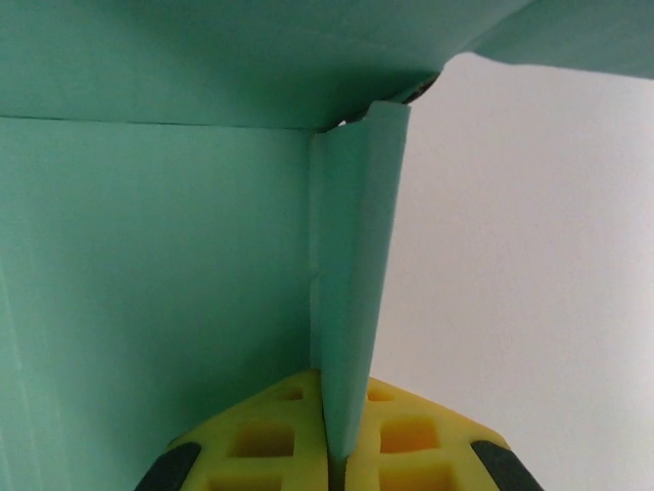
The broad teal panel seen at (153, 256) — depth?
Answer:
About 75 mm.
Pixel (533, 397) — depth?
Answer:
About 153 mm.
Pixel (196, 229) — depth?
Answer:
About 76 mm.
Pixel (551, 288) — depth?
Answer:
About 136 mm.
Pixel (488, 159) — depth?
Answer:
About 105 mm.
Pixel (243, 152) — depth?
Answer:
About 76 mm.
